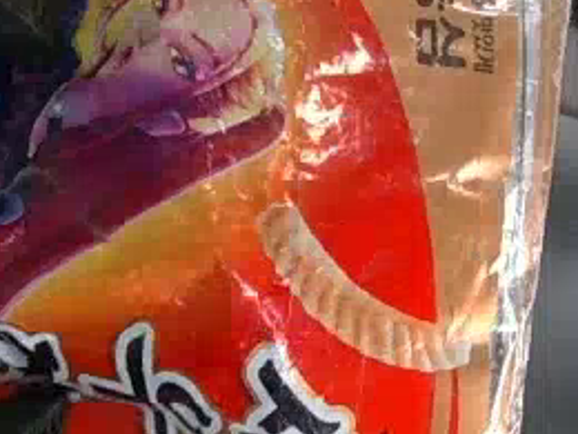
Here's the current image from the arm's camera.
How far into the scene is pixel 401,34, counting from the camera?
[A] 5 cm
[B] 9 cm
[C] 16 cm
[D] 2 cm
C
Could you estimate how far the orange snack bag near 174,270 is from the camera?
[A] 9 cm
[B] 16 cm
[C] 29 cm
B
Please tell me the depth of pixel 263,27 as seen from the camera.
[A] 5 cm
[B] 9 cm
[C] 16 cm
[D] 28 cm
C
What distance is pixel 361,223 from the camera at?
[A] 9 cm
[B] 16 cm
B
